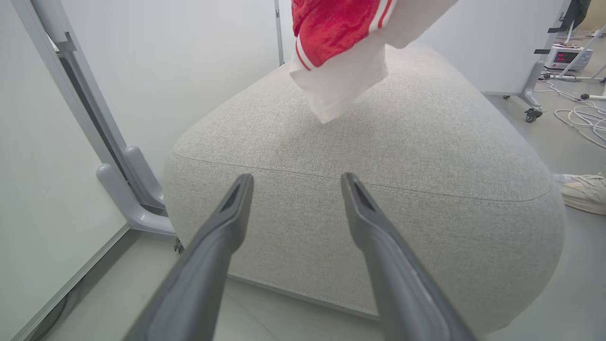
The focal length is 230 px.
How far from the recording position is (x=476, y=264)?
23.7 cm

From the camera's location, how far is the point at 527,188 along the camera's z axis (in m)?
0.23

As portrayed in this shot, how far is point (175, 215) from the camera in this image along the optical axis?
371mm

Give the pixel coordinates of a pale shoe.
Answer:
[582,192]

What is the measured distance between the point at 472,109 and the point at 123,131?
721mm

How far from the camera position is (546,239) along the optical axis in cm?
22.2

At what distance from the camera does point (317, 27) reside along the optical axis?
0.22 meters

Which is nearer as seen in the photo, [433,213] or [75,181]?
[433,213]

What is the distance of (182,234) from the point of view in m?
0.39

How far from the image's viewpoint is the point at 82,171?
1.524 ft

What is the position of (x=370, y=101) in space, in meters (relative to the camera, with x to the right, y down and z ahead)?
(0.107, -0.098, 0.365)

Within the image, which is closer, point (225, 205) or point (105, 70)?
point (225, 205)

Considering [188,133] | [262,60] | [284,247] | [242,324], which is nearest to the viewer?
[284,247]

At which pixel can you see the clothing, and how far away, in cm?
(341, 28), 21.5 cm

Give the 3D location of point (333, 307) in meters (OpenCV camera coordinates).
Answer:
(0.050, 0.243, 0.387)

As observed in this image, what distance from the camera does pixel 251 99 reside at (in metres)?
0.44

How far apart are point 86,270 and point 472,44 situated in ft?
5.43

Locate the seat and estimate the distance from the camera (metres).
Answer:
[378,156], 0.274 metres

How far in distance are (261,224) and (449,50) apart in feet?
4.33

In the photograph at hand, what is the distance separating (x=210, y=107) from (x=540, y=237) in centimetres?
89.9
